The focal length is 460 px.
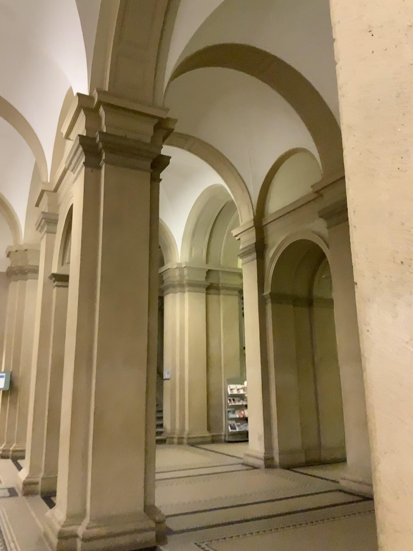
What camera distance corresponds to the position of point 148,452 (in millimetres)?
4828

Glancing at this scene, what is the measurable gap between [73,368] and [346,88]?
159 inches

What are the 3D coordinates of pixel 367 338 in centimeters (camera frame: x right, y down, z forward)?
(47, 20, 132)

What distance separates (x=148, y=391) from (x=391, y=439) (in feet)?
13.0

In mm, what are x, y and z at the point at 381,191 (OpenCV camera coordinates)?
(502, -224, 1314)

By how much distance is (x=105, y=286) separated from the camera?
4.87 metres

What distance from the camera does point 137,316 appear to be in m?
4.85

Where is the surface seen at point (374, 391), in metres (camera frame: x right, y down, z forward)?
(0.47, 0.34, 1.27)

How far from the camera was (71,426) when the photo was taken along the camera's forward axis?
15.0 ft

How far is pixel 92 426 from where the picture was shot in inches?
178

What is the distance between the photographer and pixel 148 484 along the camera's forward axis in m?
4.76

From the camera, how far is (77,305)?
4891 millimetres

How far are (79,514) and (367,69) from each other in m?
4.50

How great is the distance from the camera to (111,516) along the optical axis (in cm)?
440

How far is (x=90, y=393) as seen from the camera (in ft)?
15.1

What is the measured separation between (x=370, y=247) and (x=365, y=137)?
13.2 inches
